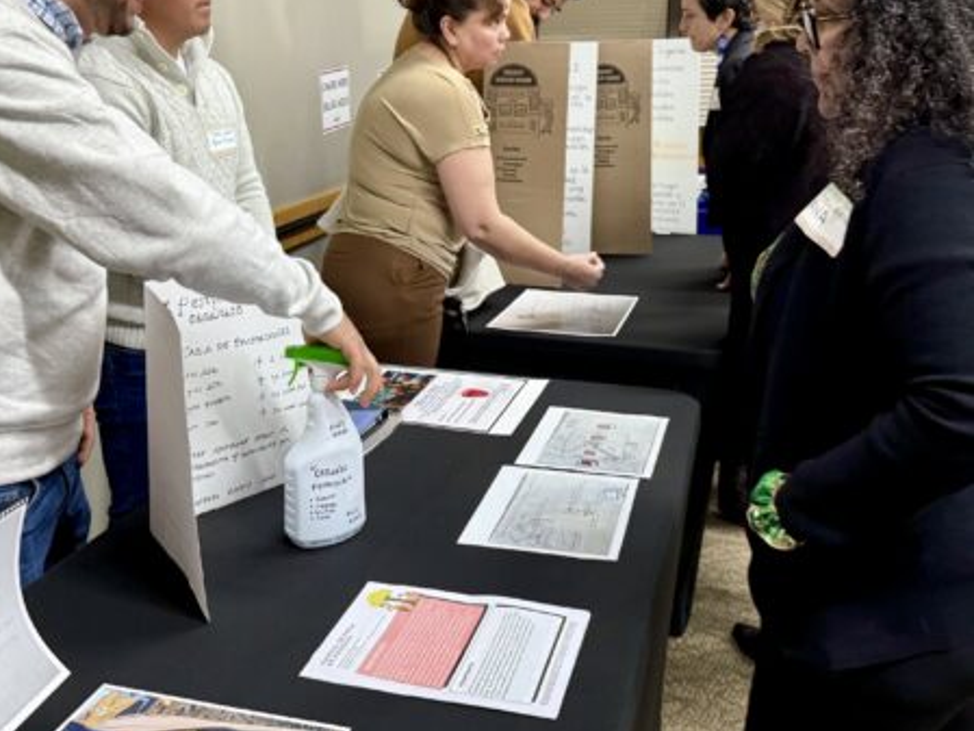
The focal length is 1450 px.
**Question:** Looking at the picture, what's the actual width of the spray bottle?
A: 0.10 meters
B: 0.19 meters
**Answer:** A: 0.10 meters

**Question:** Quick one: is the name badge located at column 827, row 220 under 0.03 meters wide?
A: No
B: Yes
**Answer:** A: No

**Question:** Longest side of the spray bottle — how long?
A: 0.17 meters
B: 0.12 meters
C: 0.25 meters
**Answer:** C: 0.25 meters

